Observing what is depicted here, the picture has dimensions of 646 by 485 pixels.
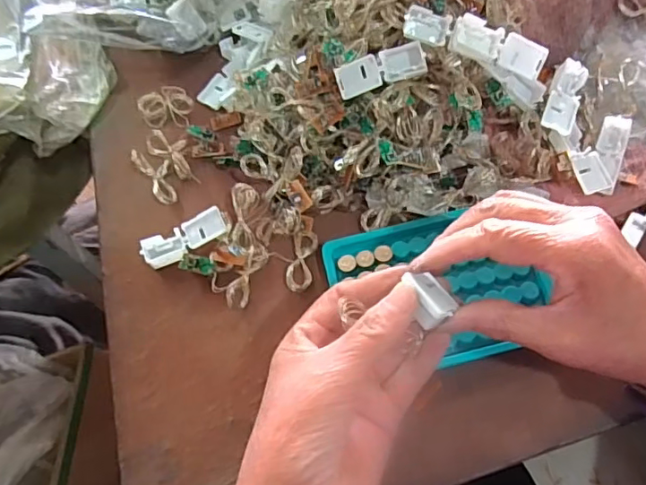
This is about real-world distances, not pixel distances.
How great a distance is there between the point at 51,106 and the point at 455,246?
13.60 inches

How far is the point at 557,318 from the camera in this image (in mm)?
235

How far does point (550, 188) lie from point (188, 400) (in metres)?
0.265

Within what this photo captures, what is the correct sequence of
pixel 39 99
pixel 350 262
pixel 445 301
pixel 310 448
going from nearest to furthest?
pixel 310 448 < pixel 445 301 < pixel 350 262 < pixel 39 99

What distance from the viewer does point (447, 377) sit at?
0.316 metres

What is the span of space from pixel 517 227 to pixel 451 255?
3.2cm

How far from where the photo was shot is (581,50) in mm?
396

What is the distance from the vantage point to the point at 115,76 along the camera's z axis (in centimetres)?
46.2

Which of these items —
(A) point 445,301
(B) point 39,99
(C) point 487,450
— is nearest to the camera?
(A) point 445,301

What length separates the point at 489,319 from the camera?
0.247 metres

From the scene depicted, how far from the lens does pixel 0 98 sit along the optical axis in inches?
16.03

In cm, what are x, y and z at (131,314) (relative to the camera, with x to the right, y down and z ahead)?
(-11.8, 4.5, 36.0)

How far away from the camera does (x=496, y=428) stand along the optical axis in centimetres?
30.3

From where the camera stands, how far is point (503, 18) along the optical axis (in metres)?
0.336

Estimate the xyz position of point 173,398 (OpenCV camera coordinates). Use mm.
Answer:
(-86, 91, 333)

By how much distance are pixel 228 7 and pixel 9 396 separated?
1.266 feet

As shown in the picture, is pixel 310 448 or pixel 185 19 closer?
pixel 310 448

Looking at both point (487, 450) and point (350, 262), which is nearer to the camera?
point (487, 450)

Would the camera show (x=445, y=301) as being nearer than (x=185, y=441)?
Yes

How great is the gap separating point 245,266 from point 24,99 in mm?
206

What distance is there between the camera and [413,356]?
0.275 meters

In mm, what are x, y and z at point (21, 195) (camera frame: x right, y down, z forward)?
(-258, -40, 507)
